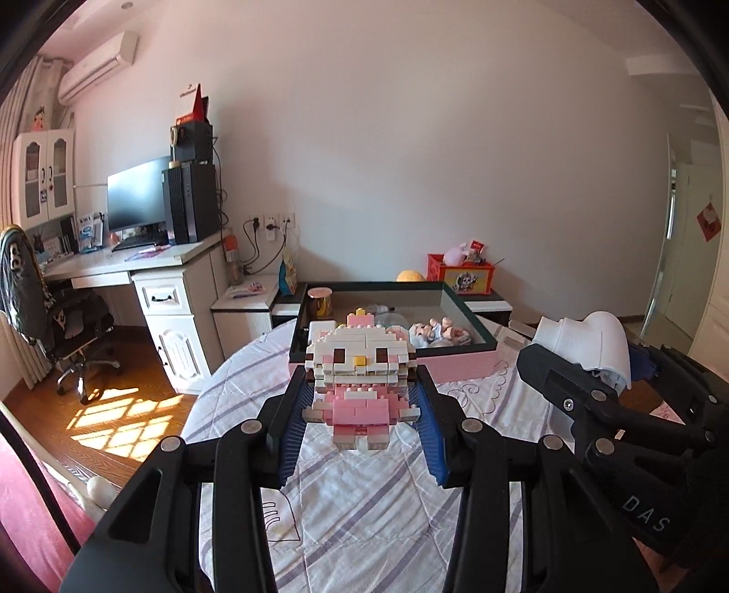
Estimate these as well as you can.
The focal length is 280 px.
Input: Tell me how far it is between the white desk at (172, 292) and point (373, 224).
Output: 103.6 cm
Input: What's the length of the vector from point (368, 519) to point (286, 505)?
Output: 7.4 cm
Input: I'd like the distance from the camera to point (354, 537).
Output: 17.2 cm
Input: Looking at this photo, is the white desk at (172, 292) or point (373, 224) farther from where the picture was taken?
Output: Point (373, 224)
Input: Depth reading at point (239, 105)?
Output: 113.6 cm
Input: Tell me how far into the scene point (286, 505) sits, measured from the camera.
Output: 19.8 cm
Input: I need to know which is nearer the camera, point (368, 519) or point (366, 292).
Output: Point (368, 519)
